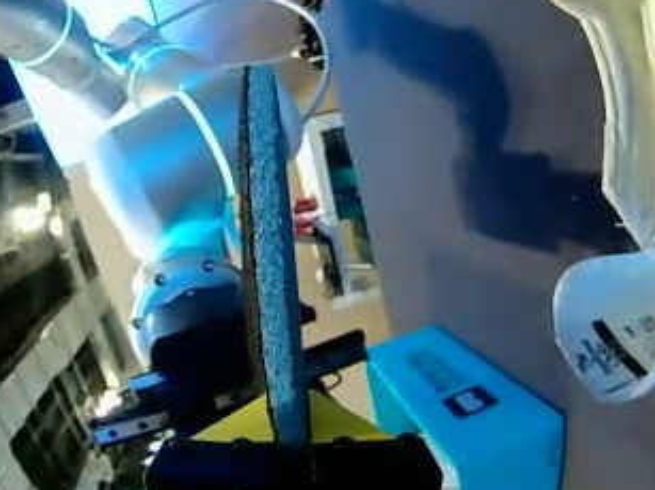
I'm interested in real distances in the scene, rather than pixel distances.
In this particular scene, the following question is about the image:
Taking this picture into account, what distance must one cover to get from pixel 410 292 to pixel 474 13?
563 millimetres

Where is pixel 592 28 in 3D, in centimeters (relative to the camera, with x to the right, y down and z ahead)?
(13.6, -10.6, 18.0)

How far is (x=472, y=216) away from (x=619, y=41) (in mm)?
374

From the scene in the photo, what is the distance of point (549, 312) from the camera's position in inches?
16.95

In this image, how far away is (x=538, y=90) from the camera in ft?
1.16

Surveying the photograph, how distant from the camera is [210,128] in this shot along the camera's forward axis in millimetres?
322

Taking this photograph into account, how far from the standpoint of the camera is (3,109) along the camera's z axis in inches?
198.25

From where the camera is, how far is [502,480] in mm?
418

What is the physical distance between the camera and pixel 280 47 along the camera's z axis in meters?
2.00

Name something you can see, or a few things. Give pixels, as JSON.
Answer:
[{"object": "insole", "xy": [261, 235]}]

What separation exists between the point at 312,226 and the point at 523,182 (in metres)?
1.57

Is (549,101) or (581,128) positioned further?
(549,101)

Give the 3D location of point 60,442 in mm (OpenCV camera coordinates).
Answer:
(-3619, 2808, 5028)

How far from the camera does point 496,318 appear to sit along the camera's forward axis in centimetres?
55.0

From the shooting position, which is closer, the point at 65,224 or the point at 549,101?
the point at 549,101

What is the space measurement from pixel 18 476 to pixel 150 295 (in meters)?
5.73

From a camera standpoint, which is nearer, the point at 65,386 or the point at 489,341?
the point at 489,341

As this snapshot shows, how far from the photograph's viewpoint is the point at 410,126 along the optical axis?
653 mm
